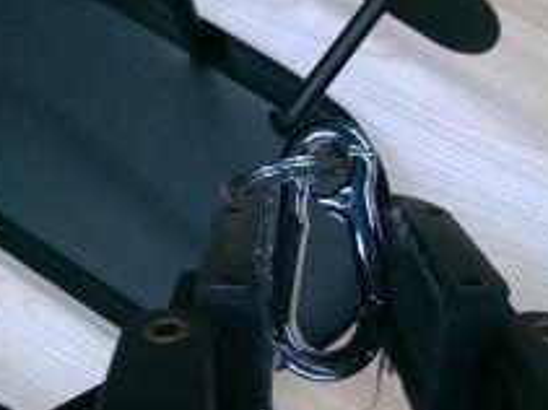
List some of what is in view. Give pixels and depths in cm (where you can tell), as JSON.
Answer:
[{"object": "silver carabiner clip", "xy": [370, 263], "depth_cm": 9.5}, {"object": "end peg", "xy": [344, 55], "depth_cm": 12.4}, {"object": "small key ring", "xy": [258, 180]}]

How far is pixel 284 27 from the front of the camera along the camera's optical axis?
326mm

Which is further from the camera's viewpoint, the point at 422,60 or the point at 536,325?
the point at 422,60

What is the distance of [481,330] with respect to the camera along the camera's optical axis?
0.074 m

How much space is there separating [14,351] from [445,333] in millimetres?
288

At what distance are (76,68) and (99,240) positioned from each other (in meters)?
0.099

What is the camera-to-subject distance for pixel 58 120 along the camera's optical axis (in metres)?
0.321

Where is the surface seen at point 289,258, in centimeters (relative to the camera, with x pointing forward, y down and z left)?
(9.3, 0.9, -0.3)

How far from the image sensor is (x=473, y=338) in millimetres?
74

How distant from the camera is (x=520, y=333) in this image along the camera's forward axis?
71 mm

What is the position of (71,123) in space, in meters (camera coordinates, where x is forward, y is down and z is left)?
(0.321, -0.046, 0.114)

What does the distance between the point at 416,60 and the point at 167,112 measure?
14.4 centimetres

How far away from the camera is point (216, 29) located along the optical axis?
0.302m

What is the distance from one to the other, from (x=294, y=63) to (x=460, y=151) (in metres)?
0.105

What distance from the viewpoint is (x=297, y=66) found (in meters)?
0.322

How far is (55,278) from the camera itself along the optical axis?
0.303 metres

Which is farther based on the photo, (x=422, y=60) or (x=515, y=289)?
(x=422, y=60)

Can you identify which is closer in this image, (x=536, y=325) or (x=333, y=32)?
(x=536, y=325)
